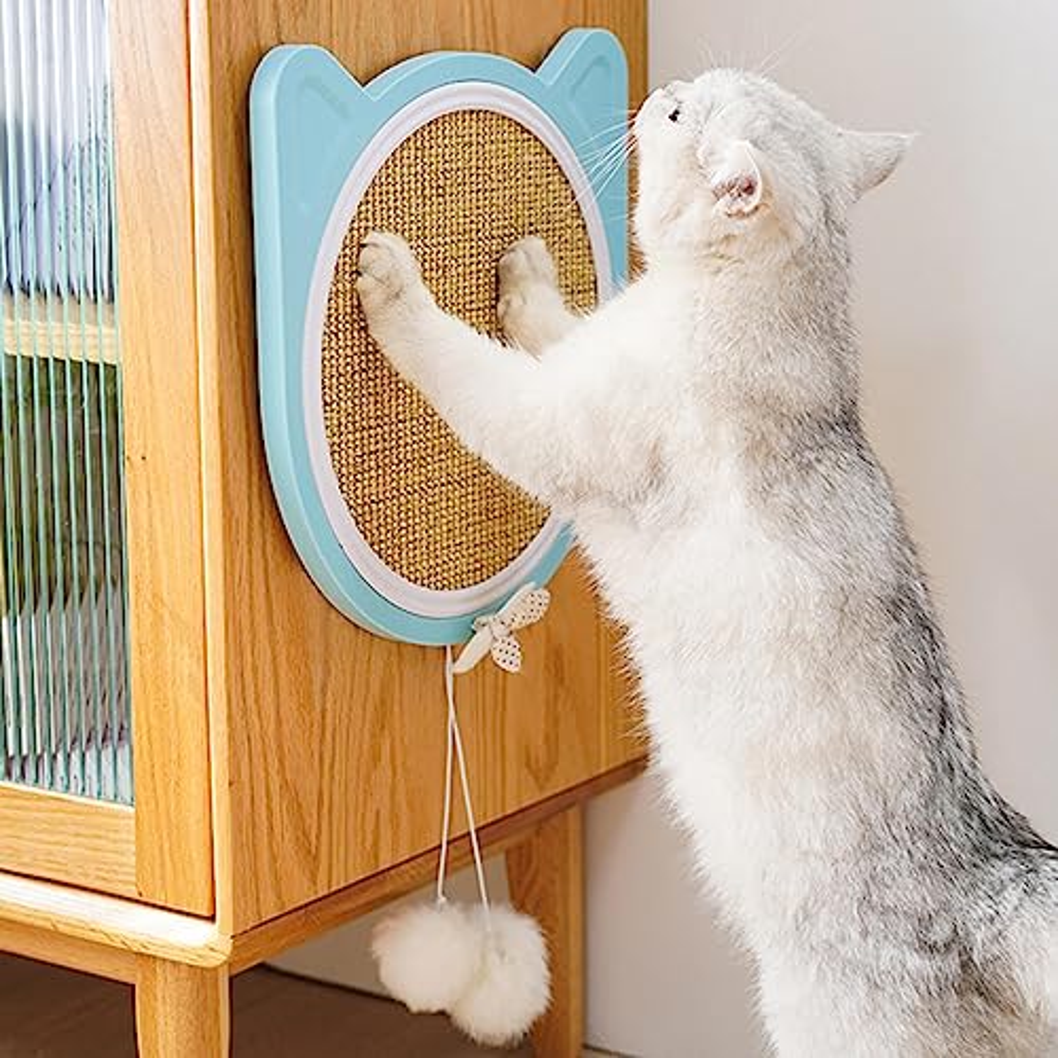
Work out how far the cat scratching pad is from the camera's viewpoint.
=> Close to 1.53 meters.
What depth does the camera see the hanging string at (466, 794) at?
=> Around 1.59 meters.
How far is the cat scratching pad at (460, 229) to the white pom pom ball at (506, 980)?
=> ~0.40 meters
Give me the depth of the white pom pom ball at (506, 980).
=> The white pom pom ball at (506, 980) sits about 1.57 meters away.
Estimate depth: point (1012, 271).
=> Roughly 1.62 meters from the viewpoint.
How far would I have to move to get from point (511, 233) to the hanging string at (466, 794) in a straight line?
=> About 0.30 meters apart.
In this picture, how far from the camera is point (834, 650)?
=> Depth: 1.40 meters.
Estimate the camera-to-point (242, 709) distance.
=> Point (242, 709) sits about 1.44 meters away.
